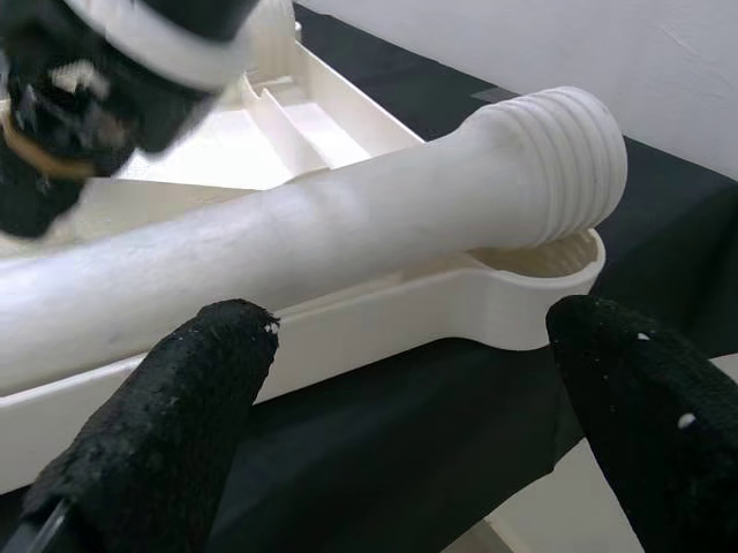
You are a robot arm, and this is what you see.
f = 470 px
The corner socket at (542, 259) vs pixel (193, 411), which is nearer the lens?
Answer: Pretty sure it's pixel (193, 411).
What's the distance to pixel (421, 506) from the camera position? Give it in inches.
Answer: It's about 7.4 in away.
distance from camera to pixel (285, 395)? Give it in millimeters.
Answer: The camera is 161 mm from pixel (285, 395).
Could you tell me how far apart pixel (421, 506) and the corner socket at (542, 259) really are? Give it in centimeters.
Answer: It comes to 10.8 cm.
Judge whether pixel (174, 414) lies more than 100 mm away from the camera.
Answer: nope
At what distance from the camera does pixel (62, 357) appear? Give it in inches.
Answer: Looks like 4.6 in.
